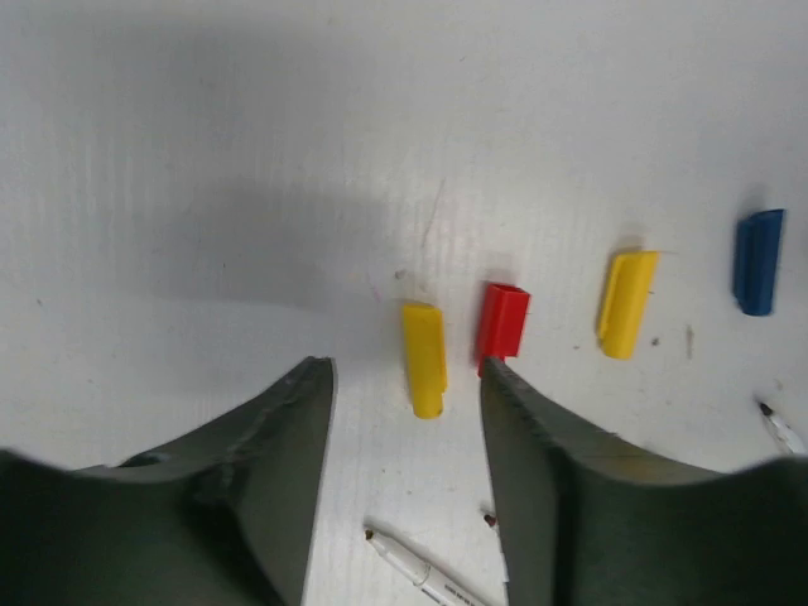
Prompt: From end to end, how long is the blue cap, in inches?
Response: about 1.6 in

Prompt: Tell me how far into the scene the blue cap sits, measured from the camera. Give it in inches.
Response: about 7.5 in

